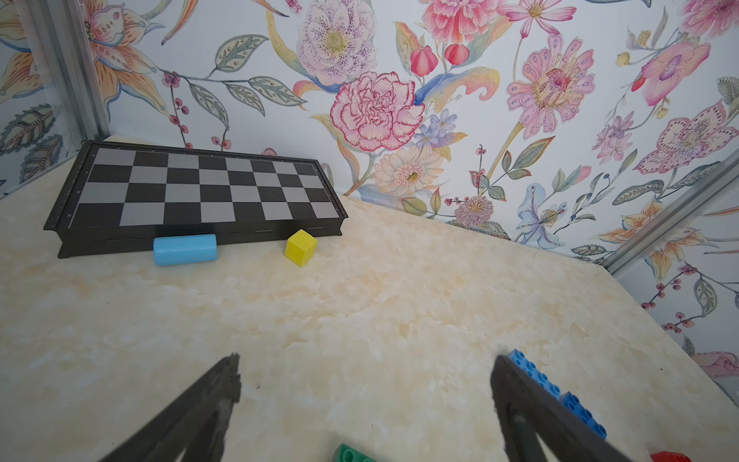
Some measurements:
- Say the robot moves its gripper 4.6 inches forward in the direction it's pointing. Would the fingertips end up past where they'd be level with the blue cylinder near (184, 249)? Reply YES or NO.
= NO
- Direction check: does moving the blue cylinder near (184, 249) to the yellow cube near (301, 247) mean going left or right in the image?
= right
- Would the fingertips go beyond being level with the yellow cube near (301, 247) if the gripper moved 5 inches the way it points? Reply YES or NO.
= NO
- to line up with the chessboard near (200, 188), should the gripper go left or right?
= left
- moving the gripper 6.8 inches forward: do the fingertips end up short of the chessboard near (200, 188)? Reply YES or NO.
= YES
